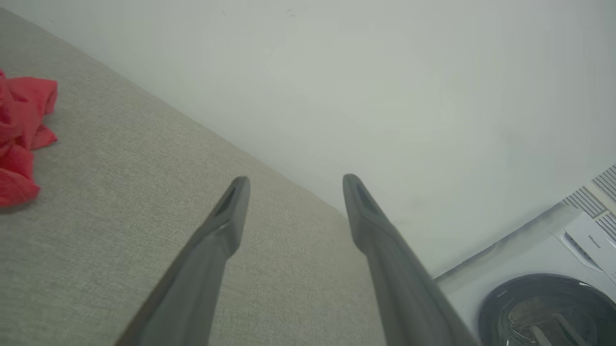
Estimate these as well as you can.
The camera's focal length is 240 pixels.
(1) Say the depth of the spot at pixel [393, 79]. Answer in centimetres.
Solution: 60.6 cm
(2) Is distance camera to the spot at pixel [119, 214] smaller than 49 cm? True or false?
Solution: True
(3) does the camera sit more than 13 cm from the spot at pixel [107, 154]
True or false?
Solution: True
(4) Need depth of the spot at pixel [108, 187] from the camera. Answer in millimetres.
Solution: 214 mm
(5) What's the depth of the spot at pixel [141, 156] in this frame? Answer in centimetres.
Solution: 26.6 cm
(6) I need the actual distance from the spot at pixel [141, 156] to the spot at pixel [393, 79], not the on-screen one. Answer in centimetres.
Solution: 57.9 cm
